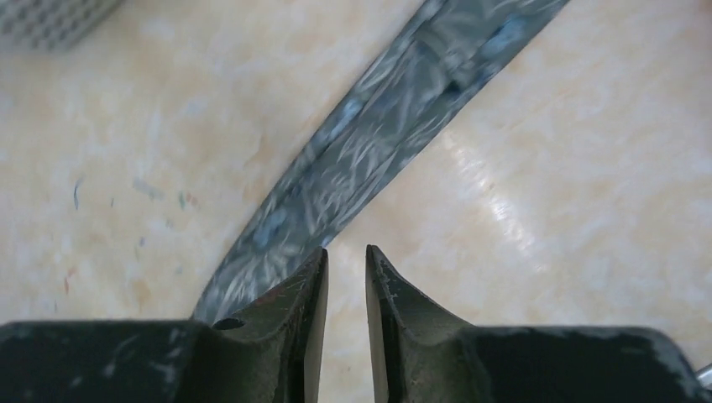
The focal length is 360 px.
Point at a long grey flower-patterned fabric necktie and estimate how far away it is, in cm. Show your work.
Position in the image: (463, 37)
Opposite edges: (332, 112), (396, 174)
Size in the image = sqrt((396 - 332)^2 + (174 - 112)^2) = 89 px
Actual size ≈ 5.8 cm
Distance = focal length * actual size / size in the image = 360 * 5.8 / 89 = 23.5 cm
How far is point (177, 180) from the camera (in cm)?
25.6
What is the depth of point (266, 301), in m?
0.088
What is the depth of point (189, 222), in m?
0.259
